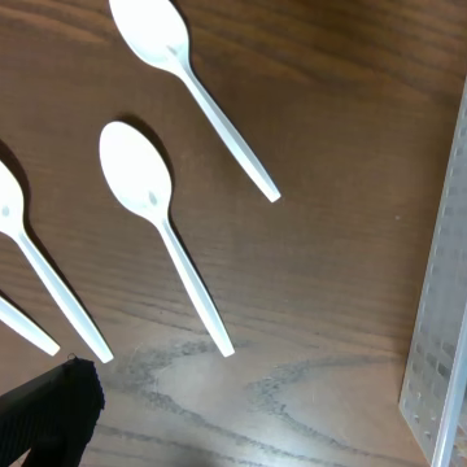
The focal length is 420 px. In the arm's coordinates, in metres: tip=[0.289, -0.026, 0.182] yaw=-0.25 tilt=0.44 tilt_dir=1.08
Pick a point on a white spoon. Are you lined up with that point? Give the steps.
White spoon: pixel (136, 174)
Where the gripper would land: (258, 276)
Offset right in the picture ≈ -0.078 m
Offset up in the picture ≈ 0.066 m
Picture right, in the arm's axes = (cos(yaw), sin(yaw)) = (cos(-0.25), sin(-0.25)) = (0.969, -0.247)
Picture up, in the arm's axes = (-sin(yaw), cos(yaw)) = (0.247, 0.969)
Move = offset right × picture right + offset up × picture up = -0.078 × (0.969, -0.247) + 0.066 × (0.247, 0.969) = (-0.059, 0.083) m
Target = tip + move = (0.289, -0.026) + (-0.059, 0.083) = (0.230, 0.057) m
Length of the move = √((-0.059)² + 0.083²) = 0.102 m
Lined up (within 0.02 m)? 0.102 ≥ 0.02, so no
